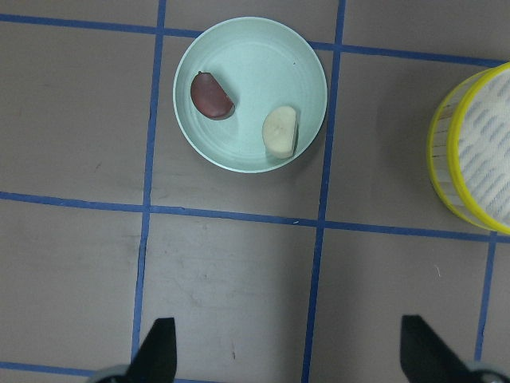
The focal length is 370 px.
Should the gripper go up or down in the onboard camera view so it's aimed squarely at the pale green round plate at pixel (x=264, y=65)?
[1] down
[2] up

[2] up

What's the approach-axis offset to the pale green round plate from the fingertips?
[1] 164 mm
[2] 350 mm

[2] 350 mm

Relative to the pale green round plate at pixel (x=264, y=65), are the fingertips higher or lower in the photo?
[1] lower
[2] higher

[1] lower

